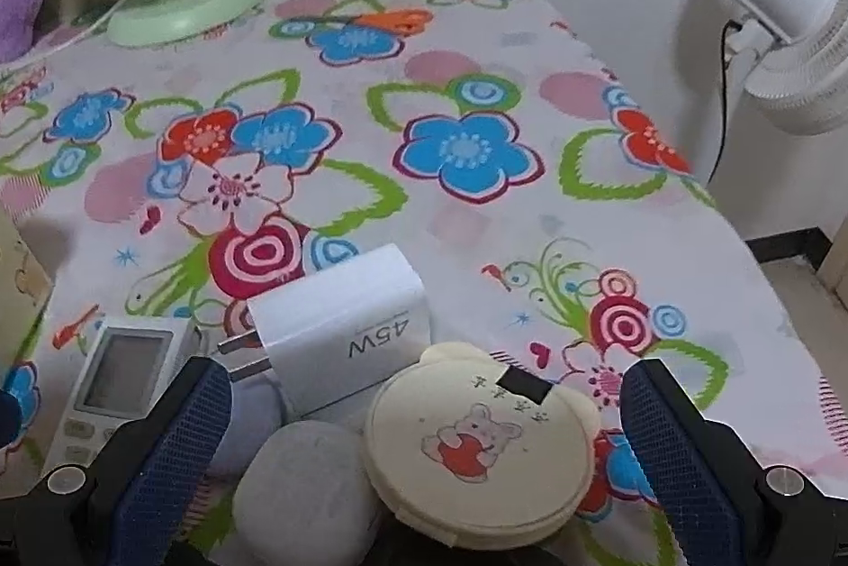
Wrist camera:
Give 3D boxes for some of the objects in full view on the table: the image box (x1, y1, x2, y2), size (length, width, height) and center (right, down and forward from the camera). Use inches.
- white round case: [365, 343, 598, 550]; [2.7, 2.7, 1.2]; [0.7, 2.1, 6.7] in

